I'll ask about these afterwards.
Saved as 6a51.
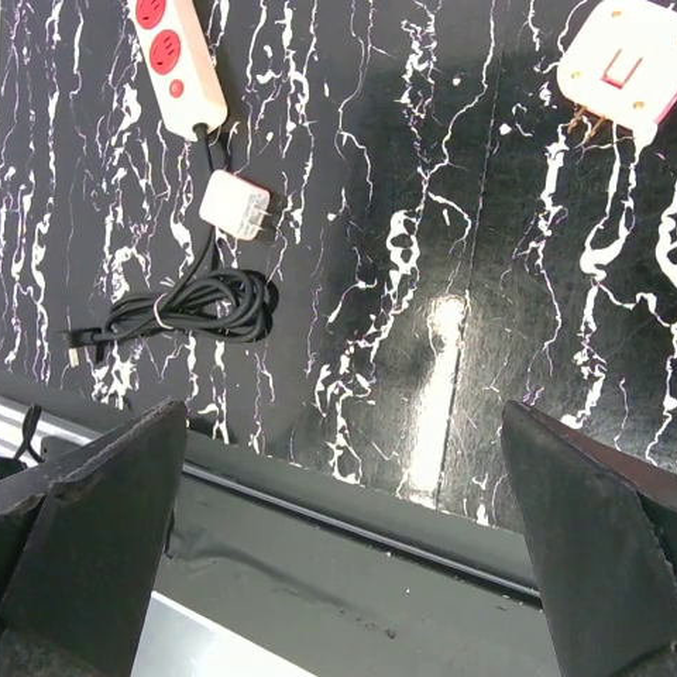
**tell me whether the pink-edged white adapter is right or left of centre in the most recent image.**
right

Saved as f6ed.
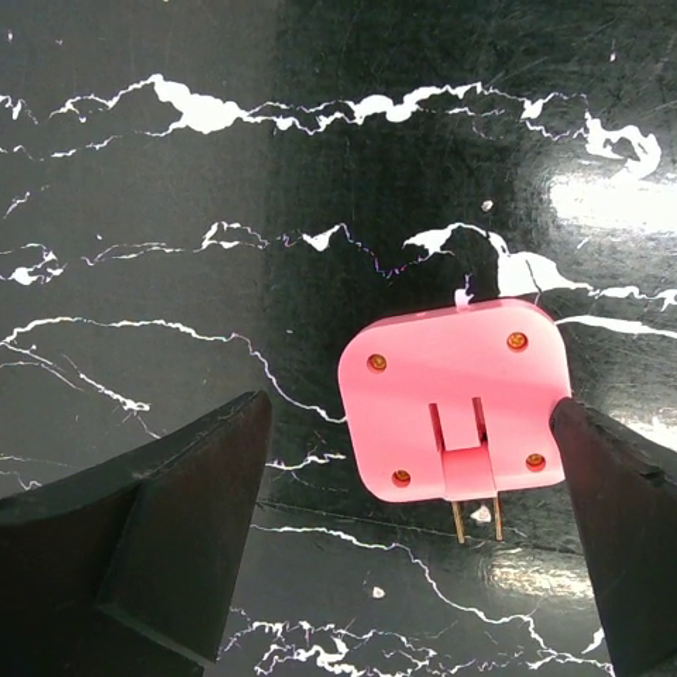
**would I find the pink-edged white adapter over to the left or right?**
right

